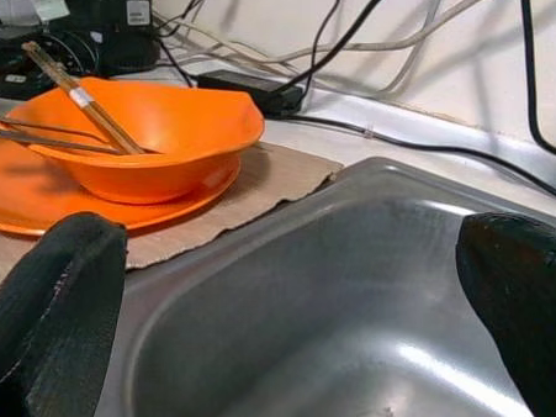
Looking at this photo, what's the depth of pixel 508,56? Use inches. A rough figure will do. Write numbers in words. Nineteen inches
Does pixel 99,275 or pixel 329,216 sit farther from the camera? Pixel 329,216
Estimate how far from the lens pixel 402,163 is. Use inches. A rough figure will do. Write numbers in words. Twenty inches
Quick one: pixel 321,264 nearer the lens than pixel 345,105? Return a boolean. True
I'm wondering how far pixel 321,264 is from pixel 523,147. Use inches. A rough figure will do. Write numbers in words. Ten inches
